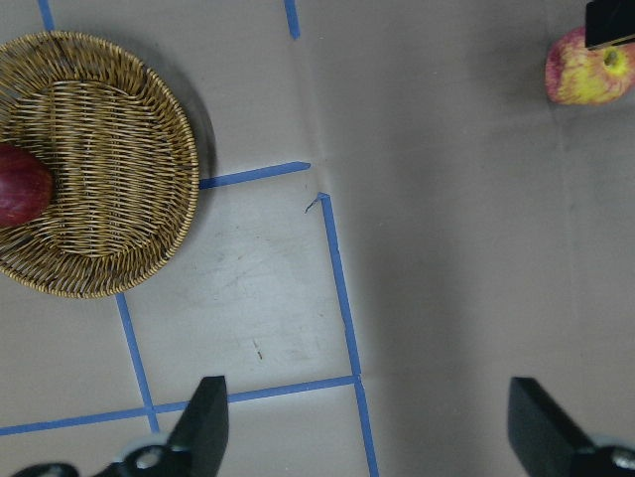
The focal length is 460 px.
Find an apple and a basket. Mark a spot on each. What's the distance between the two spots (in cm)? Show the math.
Apple: at (580, 75), depth ≈ 37.7 cm
Basket: at (84, 106), depth ≈ 44.9 cm
Gap in the image plane ≈ 44.6 cm
Depth gap = 44.9 - 37.7 = 7.2 cm
Distance = sqrt(gap in the image plane^2 + depth gap^2) = sqrt(44.6^2 + 7.2^2) = 45.2 cm
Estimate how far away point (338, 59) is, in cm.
44.3
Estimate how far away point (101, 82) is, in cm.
44.4
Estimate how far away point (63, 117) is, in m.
0.452
